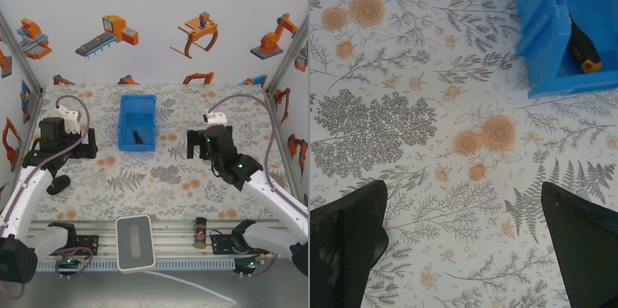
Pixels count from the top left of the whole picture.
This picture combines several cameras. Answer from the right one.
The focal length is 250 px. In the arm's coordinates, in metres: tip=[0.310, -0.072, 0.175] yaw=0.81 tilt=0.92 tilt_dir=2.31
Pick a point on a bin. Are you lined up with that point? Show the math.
Bin: at (540, 39)
Going straight down, the gripper lands at: (451, 176)
Error right in the image ≈ 0.087 m
Error up in the image ≈ 0.141 m
Image right, in the arm's axes = (cos(yaw), sin(yaw)) = (cos(0.81), sin(0.81)) = (0.689, 0.724)
Image up, in the arm's axes = (-sin(yaw), cos(yaw)) = (-0.724, 0.689)
Move = error right * image right + error up * image up = 0.087 * (0.689, 0.724) + 0.141 * (-0.724, 0.689) = (-0.042, 0.160) m
Goal = tip + move = (0.310, -0.072) + (-0.042, 0.160) = (0.268, 0.088) m
Distance to move = sqrt((-0.042)^2 + 0.160^2) = 0.165 m
Lined up (within 0.02 m)? 0.165 >= 0.02, so no
